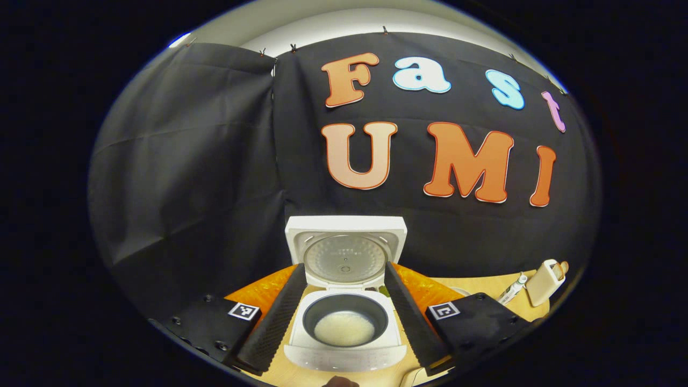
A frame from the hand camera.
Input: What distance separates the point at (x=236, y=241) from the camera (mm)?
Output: That's 641 mm.
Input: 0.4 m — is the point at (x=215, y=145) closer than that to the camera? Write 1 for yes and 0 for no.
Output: 0
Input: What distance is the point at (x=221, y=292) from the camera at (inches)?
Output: Close to 20.0 in.
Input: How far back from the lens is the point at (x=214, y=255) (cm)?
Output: I'd say 52.5 cm.
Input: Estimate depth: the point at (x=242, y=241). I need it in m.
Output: 0.674 m, roughly.
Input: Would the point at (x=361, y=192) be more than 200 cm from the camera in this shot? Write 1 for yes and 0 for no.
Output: 0
